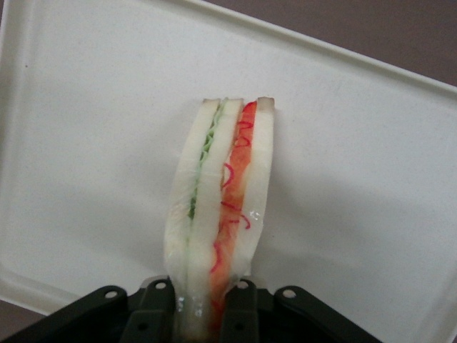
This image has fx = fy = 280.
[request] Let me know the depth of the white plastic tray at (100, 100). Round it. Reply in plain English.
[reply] Approximately 20 centimeters.
